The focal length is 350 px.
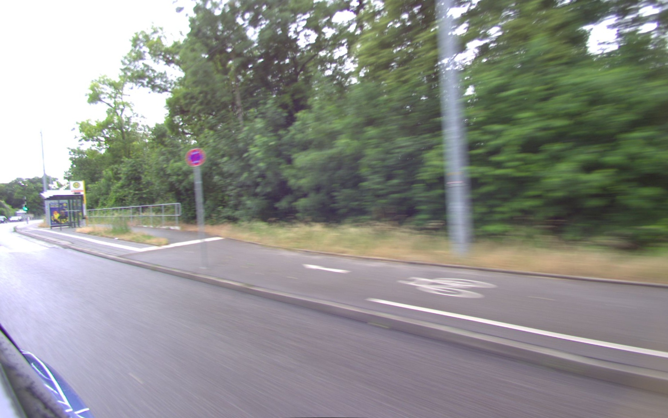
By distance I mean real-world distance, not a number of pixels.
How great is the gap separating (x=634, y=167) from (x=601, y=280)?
12.4 feet

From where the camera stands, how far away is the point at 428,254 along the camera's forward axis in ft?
25.4

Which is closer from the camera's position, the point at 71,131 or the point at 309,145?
the point at 309,145

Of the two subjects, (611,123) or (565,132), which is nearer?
(611,123)

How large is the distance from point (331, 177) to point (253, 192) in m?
4.56

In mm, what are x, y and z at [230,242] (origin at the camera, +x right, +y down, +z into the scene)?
(-3730, 1267, 13117)

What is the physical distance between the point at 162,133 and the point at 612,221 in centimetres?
3756

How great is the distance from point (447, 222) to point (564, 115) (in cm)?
378

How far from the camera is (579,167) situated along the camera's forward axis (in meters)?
6.48

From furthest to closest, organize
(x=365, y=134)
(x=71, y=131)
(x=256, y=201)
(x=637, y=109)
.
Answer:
1. (x=71, y=131)
2. (x=256, y=201)
3. (x=365, y=134)
4. (x=637, y=109)

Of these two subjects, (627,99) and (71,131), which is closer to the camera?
(627,99)

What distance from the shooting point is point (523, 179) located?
27.7 feet

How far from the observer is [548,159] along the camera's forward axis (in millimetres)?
7928

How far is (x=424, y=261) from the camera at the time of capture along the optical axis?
24.4 feet

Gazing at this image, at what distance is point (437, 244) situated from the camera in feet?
26.0

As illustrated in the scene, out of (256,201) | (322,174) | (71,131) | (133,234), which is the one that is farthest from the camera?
(71,131)

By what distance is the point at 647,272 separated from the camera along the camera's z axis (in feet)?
17.3

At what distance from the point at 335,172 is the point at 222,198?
8283 millimetres

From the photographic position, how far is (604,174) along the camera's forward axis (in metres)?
6.27

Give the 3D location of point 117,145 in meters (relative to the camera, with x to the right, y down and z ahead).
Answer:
(-25.16, -7.16, 41.32)

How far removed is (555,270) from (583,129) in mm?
3305

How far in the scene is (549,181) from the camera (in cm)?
809

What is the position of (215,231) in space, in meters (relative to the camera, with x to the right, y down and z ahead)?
(-5.39, 1.09, 16.51)
